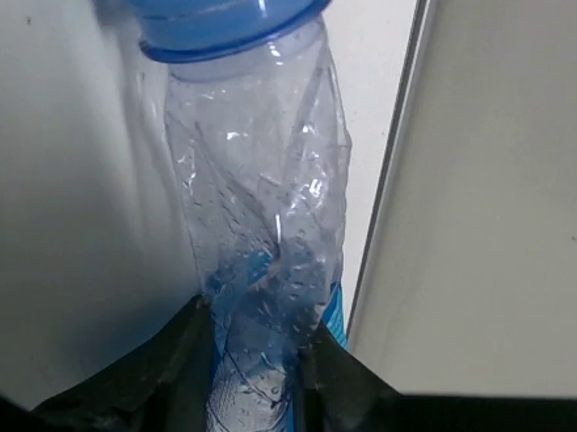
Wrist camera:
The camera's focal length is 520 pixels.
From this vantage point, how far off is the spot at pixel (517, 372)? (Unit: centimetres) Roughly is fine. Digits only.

33

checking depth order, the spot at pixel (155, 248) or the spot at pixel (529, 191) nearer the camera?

spot at pixel (155, 248)

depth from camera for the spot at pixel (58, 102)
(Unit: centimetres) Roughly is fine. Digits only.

9

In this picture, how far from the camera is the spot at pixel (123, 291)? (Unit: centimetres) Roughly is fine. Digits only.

13

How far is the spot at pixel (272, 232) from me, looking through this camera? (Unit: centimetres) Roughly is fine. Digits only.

12

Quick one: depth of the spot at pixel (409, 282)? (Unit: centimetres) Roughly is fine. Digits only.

35

